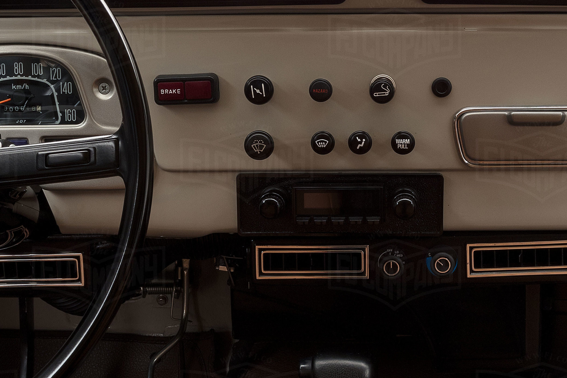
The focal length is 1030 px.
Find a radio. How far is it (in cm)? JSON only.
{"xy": [340, 204], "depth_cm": 96.4}
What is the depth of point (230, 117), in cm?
94.1
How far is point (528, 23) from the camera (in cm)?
91.6
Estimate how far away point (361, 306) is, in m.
1.089
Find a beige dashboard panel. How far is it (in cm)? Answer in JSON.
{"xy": [481, 71], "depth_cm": 92.4}
